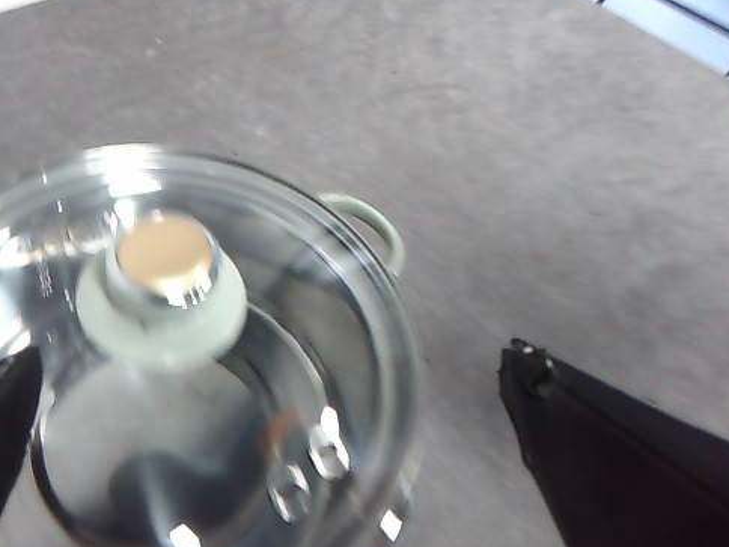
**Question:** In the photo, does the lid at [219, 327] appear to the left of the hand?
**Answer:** Yes

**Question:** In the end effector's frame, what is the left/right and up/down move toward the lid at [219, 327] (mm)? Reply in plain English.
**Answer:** Aligning the claw with the lid at [219, 327] in the tool frame takes 24 mm to the left and 72 mm down.

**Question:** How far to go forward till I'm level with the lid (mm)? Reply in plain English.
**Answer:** The axial distance from the jaws to the lid is 145 mm.

